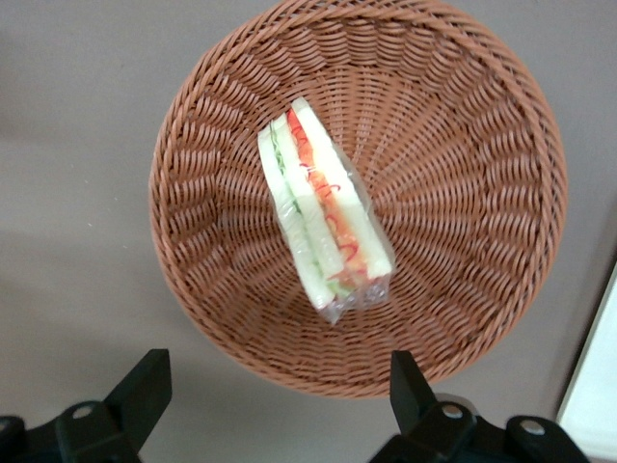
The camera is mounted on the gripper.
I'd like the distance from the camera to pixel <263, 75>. 270 mm.
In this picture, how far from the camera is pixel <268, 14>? It's about 234 mm away.
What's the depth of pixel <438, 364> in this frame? It's 292 mm away.
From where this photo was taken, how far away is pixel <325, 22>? 238 mm or so.
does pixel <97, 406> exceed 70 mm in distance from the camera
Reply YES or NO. YES
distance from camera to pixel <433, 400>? It's roughly 114 mm from the lens.
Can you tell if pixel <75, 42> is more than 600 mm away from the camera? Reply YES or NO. NO
